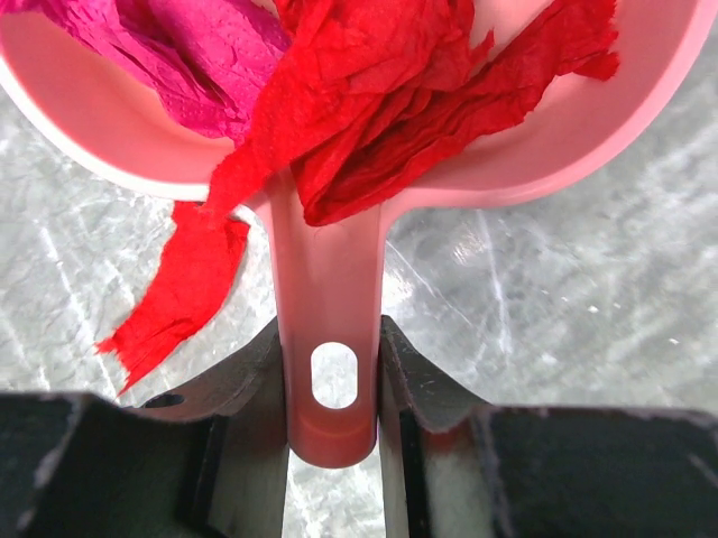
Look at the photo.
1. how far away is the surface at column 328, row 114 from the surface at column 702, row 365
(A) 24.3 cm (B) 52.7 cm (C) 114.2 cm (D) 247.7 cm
A
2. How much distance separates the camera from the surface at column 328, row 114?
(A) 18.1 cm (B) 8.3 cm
B
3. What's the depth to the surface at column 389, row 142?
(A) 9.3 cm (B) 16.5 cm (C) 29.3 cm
A
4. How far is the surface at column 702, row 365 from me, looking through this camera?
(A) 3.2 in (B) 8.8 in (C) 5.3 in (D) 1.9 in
B
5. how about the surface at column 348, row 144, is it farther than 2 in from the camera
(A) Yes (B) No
A
